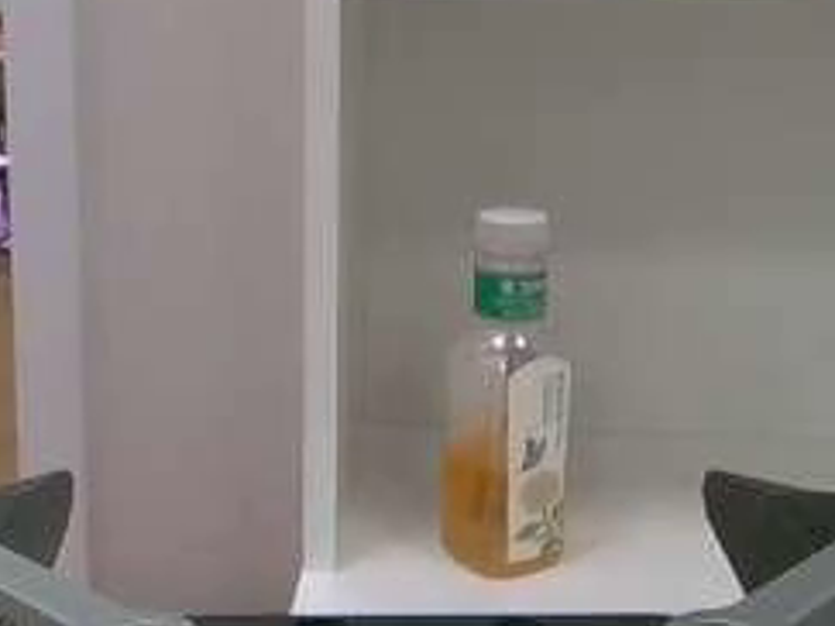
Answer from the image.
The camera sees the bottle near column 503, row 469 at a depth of 744mm.
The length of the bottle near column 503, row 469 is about 204mm.
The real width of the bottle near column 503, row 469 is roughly 66mm.
